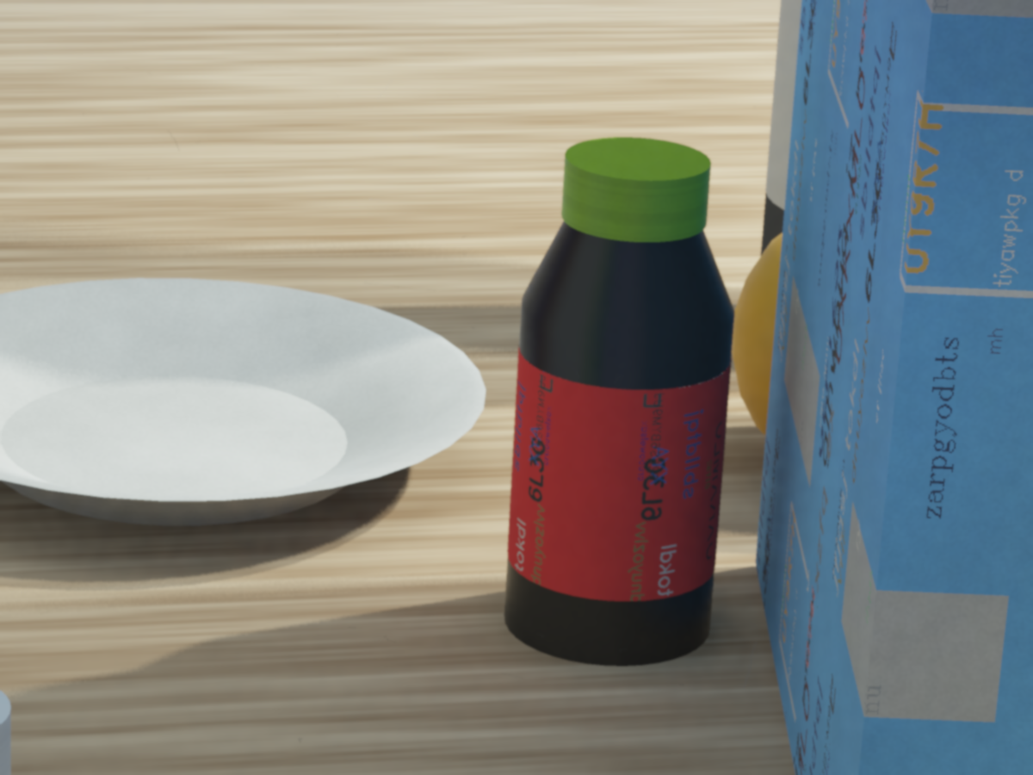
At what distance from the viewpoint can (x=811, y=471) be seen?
0.687 m

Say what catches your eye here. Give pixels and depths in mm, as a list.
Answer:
- bottle (621, 413): 715 mm

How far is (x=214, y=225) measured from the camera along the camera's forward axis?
99.4 cm

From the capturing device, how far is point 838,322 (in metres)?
0.653

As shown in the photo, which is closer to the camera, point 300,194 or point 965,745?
point 965,745

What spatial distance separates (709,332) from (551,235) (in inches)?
11.34

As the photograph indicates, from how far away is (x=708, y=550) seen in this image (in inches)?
29.09

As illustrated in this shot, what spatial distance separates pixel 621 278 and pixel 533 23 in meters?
0.519

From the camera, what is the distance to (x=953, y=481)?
57.8 centimetres

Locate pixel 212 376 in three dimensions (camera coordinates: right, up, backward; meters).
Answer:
(-0.075, 0.003, -0.870)

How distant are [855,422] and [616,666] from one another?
0.427ft

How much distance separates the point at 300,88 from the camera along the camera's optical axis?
112.8 centimetres

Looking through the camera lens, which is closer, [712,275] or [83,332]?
[712,275]

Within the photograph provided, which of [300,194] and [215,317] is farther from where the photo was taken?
[300,194]

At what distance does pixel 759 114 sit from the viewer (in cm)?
112.7

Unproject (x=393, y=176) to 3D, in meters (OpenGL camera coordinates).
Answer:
(-0.036, 0.063, -1.045)

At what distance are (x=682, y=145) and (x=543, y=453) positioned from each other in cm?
7.0

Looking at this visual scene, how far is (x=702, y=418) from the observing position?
28.44 inches
